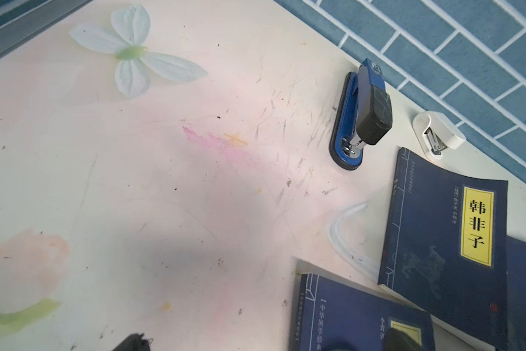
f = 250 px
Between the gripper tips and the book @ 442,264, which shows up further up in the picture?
The book @ 442,264
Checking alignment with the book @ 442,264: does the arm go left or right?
Right
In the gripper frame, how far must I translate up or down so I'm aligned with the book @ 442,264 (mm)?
Down by 91 mm
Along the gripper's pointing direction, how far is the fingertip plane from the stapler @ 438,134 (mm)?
270 mm
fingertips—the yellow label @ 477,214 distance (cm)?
31.3 cm
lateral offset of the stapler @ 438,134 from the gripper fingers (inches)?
Right by 9.1 in
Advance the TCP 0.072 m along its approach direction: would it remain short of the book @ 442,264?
Yes
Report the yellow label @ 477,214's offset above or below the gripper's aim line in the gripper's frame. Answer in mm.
Down by 62 mm
